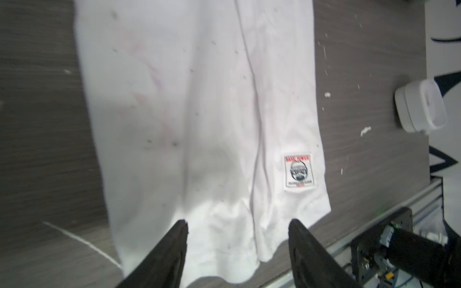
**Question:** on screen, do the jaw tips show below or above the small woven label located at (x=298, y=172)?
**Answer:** Below.

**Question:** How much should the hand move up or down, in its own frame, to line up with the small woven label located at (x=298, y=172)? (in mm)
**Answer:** 43 mm down.

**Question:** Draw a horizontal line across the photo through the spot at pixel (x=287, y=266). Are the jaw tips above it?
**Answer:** Yes.

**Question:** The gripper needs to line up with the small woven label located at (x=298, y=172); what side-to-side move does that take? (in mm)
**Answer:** 85 mm right.

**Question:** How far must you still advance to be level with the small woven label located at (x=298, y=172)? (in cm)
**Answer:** Around 10.8 cm.

